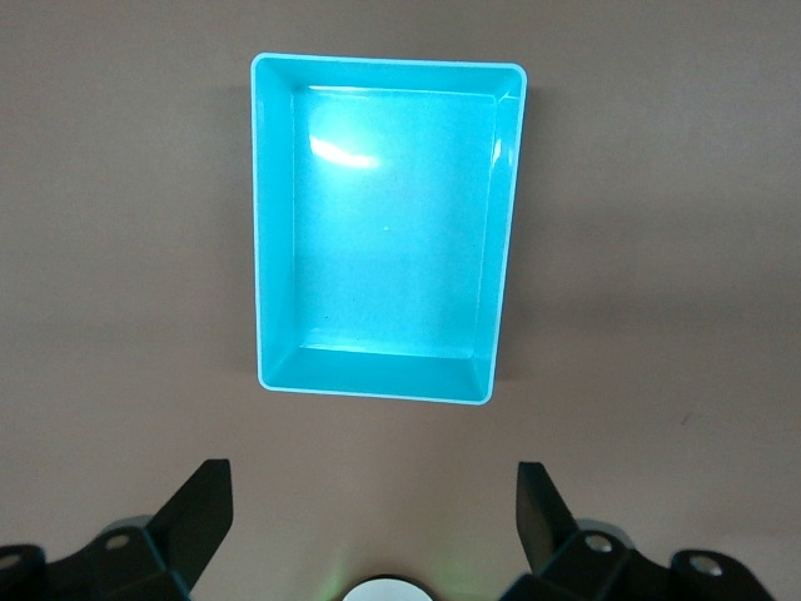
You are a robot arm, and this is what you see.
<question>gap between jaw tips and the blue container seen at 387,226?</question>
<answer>around 419 mm</answer>
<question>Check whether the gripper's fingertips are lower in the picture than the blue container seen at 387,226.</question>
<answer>yes</answer>
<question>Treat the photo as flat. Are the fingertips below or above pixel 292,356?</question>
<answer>below</answer>
